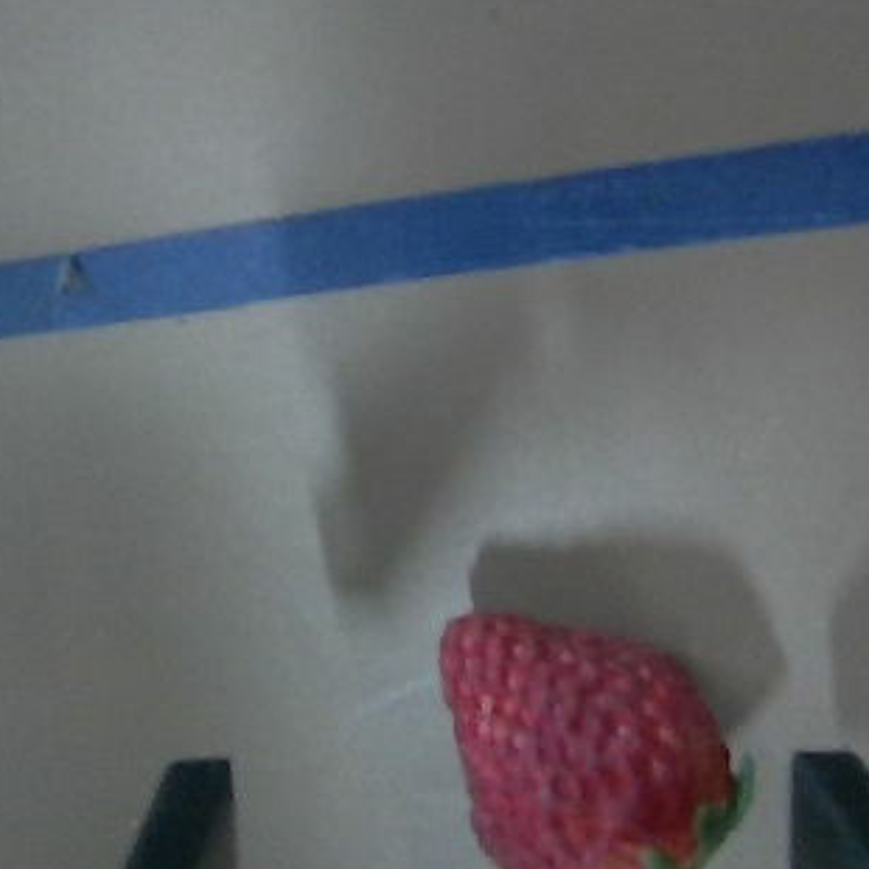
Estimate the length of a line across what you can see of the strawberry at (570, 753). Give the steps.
Actual size ~ 3.0 cm
Endpoints: (471, 813), (693, 681)
Size in the image = sqrt((693 - 471)**2 + (813 - 681)**2) = 258 px
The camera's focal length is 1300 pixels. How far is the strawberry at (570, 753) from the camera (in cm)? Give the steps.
Depth = focal length * actual size / size in the image = 1300 * 3.0 / 258 = 15.1 cm
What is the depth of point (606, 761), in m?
0.144
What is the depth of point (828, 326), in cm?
14.4
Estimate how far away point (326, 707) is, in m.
0.177
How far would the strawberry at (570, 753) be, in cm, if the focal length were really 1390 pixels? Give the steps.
Depth = focal length * actual size / size in the image = 1390 * 3.0 / 258 = 16.2 cm
